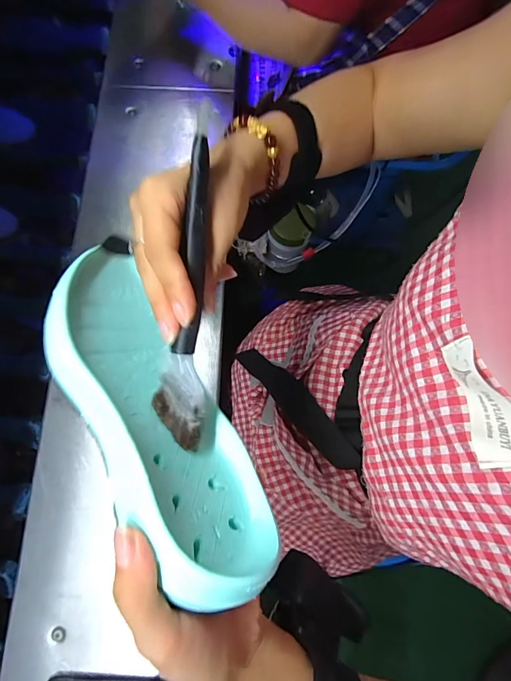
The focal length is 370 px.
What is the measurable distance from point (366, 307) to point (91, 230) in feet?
1.390

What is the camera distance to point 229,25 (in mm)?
559

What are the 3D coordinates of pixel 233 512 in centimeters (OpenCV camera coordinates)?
(-1.3, 9.3, 19.7)

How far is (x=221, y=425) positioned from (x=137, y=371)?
6.2 centimetres

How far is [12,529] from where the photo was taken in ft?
1.695

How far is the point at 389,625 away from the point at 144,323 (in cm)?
131.1

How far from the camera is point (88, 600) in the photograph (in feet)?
1.426

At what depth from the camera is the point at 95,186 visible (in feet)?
1.855

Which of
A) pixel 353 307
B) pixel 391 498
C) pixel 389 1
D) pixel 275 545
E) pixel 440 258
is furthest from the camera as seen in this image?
pixel 389 1

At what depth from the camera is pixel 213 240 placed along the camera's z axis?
0.706ft

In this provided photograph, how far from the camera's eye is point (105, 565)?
0.446 meters

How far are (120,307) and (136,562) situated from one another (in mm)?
157

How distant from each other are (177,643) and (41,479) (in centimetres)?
39.9

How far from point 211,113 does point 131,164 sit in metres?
0.183

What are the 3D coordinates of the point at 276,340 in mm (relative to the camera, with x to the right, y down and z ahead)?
(25, 0, 506)

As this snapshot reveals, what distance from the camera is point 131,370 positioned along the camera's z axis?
220mm

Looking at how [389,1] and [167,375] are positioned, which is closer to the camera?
[167,375]

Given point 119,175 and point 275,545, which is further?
point 119,175

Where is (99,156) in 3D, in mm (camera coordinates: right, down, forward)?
(-256, -299, 577)

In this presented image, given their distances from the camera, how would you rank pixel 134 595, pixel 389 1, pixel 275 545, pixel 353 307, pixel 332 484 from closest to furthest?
pixel 134 595
pixel 275 545
pixel 332 484
pixel 353 307
pixel 389 1

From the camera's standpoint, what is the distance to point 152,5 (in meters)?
0.648

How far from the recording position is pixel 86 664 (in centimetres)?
41.9

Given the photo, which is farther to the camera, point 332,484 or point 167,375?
point 332,484
